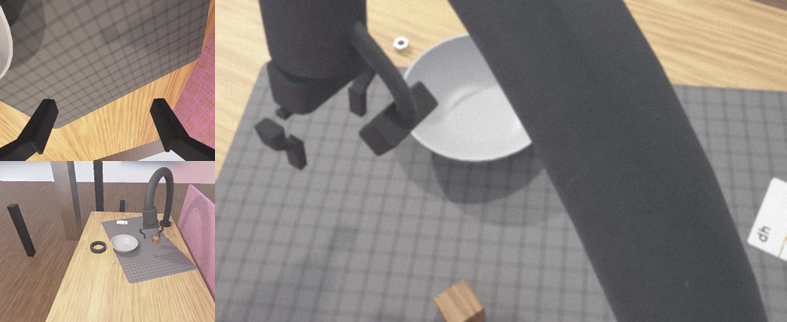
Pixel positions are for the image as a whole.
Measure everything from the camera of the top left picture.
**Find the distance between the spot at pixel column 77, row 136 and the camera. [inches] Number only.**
14.4

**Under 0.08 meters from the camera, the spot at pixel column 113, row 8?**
No

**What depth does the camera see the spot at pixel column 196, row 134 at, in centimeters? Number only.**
46.5

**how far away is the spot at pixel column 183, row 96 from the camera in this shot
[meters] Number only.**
0.491

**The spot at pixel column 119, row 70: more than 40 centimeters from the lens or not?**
No

